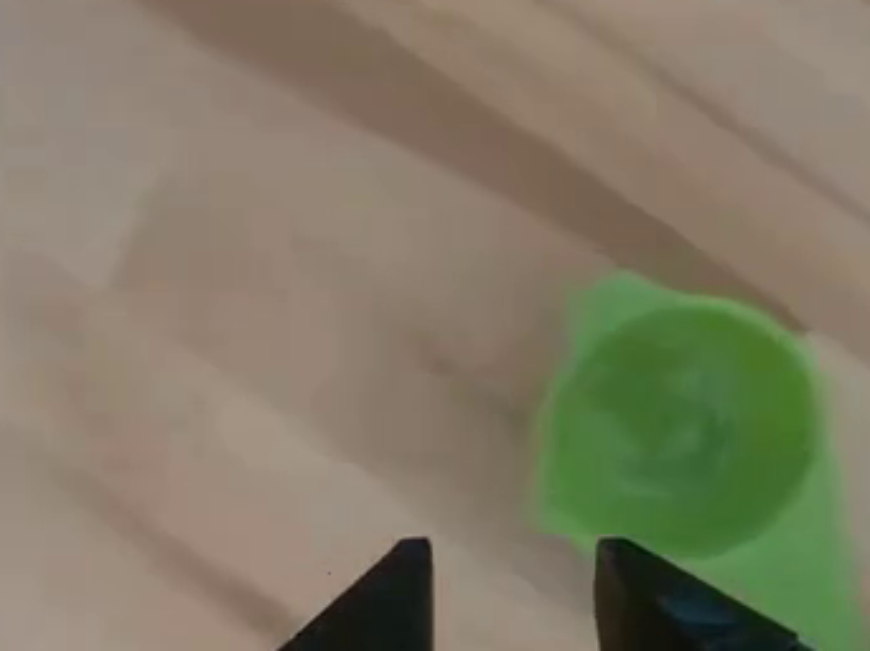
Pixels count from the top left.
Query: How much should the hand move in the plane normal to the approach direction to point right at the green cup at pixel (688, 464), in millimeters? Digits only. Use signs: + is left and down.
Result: [-50, 27]
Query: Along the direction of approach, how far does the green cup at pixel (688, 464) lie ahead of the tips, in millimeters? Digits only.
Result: 97
